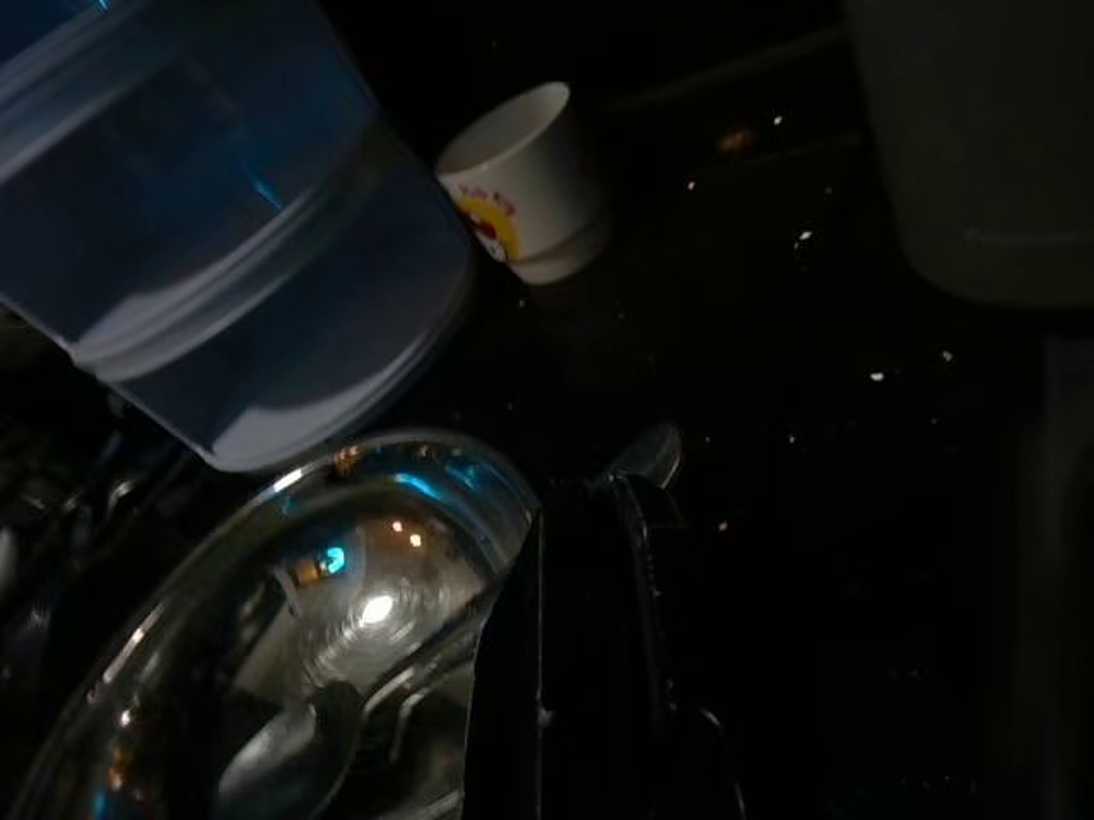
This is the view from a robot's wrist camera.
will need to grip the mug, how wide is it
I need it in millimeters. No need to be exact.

About 79 mm.

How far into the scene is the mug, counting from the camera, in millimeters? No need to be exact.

Close to 384 mm.

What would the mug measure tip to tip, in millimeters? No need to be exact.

My estimate is 113 mm.

